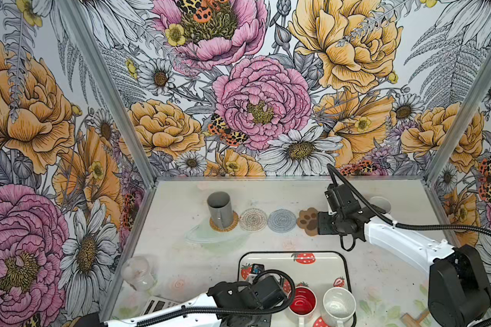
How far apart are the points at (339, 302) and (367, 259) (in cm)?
20.1
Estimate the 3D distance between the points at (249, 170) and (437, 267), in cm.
91.2
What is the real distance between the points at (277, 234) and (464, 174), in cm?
71.6
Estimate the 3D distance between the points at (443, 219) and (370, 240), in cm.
69.0
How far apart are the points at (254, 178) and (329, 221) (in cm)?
54.9
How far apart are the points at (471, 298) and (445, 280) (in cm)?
6.9
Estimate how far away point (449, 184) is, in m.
1.168
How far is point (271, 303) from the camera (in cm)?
61.4
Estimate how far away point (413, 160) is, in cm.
123.3
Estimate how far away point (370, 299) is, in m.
0.907
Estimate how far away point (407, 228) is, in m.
0.598
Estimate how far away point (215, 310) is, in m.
0.529
